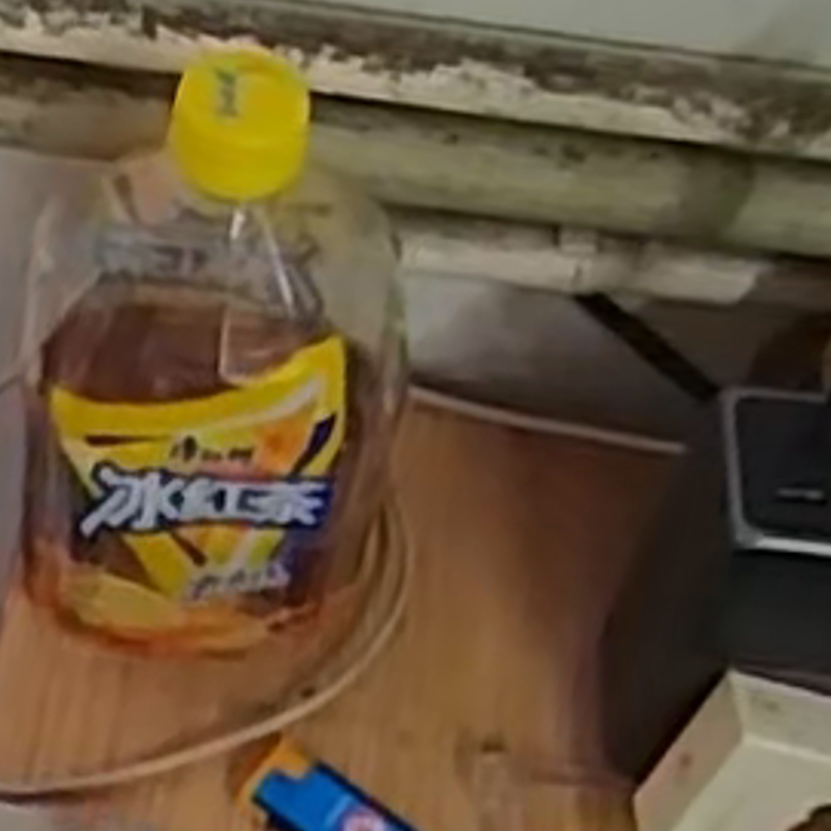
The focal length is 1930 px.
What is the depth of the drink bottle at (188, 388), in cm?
50.3
